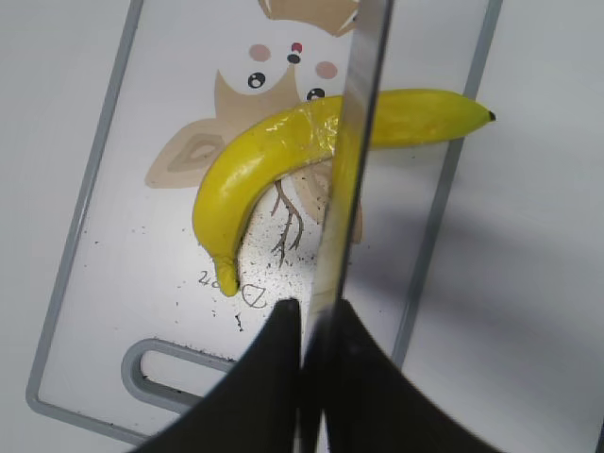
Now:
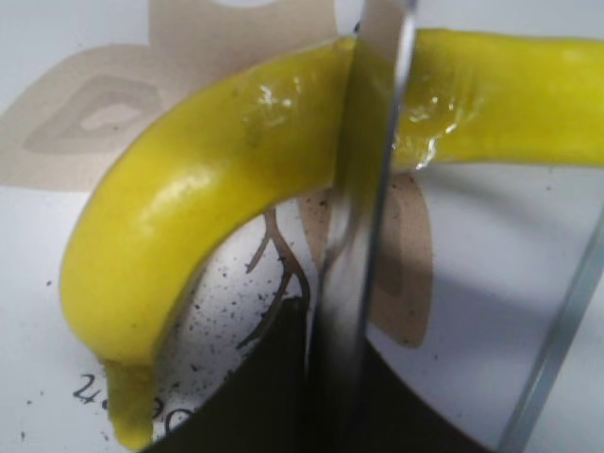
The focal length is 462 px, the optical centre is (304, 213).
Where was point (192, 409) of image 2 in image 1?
[253, 283]
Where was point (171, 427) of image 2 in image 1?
[244, 293]
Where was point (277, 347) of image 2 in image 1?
on the gripper
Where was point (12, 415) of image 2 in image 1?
[173, 293]
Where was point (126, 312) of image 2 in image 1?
[220, 228]
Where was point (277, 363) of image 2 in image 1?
on the gripper
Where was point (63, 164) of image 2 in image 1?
[185, 175]
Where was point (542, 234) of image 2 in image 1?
[415, 181]
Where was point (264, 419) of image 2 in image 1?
on the gripper
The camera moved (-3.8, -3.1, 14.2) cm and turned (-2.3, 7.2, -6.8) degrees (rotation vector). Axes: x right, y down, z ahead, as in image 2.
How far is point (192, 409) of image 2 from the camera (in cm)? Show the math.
Same point in image 1: (253, 283)
Lens distortion: small
With the camera's turn undone = (253, 283) rotated by (2.3, -7.2, 6.8) degrees = (187, 255)
Parallax in y = 255 - 409 = -154 px
Pixels from centre = 255 - 213 = 42 px
Depth = (focal length · move down - pixels from centre · move ahead) / parallax = (462 · (-3.1) - 42 · 14.2) / (-154) = (-1432.2 - 596.4) / (-154) = -2028.6 / (-154) = 13.2 cm
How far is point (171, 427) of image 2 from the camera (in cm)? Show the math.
Same point in image 1: (244, 293)
Lens distortion: small
With the camera's turn undone = (244, 293) rotated by (2.3, -7.2, 6.8) degrees = (176, 265)
Parallax in y = 265 - 427 = -162 px
Pixels from centre = 265 - 213 = 52 px
Depth = (focal length · move down - pixels from centre · move ahead) / parallax = (462 · (-3.1) - 52 · 14.2) / (-162) = (-1432.2 - 738.4) / (-162) = -2170.6 / (-162) = 13.4 cm
